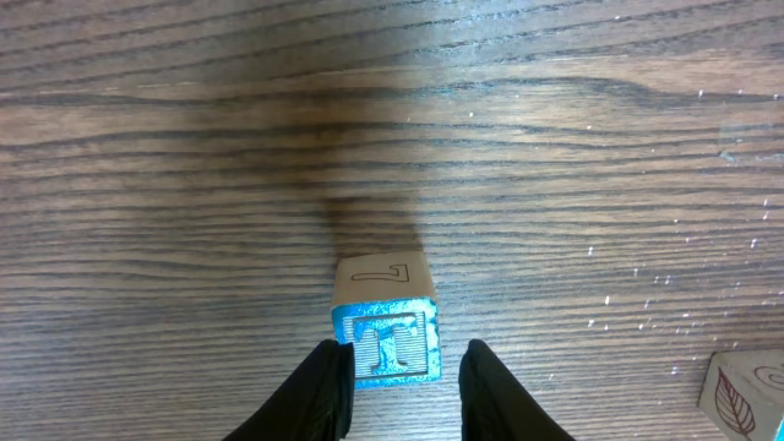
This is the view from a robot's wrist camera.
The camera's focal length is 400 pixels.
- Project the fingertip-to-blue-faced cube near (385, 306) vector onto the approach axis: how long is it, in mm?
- 14 millimetres.
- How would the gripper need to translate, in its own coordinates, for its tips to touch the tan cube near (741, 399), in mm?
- 129 millimetres right, 51 millimetres down, 31 millimetres forward.
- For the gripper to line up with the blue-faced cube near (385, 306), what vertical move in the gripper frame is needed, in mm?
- 5 millimetres up.
